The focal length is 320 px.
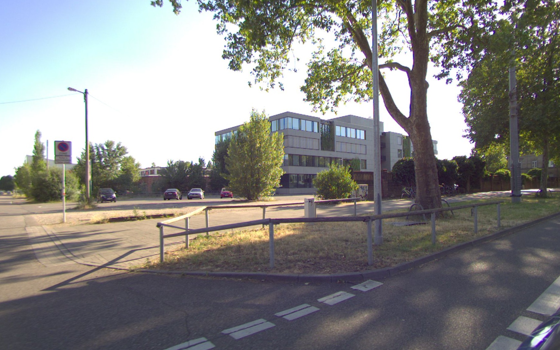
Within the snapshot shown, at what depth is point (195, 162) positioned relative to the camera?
66.9m

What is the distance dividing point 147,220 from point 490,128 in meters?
25.4

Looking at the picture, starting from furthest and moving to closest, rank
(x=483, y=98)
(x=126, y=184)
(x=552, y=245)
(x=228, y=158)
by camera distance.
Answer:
(x=126, y=184), (x=228, y=158), (x=483, y=98), (x=552, y=245)

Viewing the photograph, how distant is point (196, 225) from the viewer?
446 inches

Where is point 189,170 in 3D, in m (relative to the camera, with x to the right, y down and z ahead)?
(-17.96, -0.91, 63.35)

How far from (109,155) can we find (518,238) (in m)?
58.9

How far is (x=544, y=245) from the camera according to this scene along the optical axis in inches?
282

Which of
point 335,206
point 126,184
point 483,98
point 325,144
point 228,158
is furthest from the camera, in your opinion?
point 325,144

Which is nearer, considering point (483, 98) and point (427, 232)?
point (427, 232)

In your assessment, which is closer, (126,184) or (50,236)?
(50,236)

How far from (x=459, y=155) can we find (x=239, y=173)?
2715cm

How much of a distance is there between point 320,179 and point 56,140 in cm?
1443

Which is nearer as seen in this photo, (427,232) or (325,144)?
(427,232)

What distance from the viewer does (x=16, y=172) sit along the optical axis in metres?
79.1

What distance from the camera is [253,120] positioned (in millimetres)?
33654

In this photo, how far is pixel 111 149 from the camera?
55.4m

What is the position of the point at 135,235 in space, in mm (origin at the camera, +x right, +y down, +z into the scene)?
(-4296, 1736, 9534)

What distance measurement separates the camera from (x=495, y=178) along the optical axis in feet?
147

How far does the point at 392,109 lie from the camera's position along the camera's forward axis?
509 inches

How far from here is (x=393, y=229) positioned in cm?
901

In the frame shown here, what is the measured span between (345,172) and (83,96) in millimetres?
19655

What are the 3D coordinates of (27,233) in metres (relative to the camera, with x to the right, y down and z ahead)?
(-8.22, 1.85, 10.47)

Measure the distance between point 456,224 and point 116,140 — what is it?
5802cm
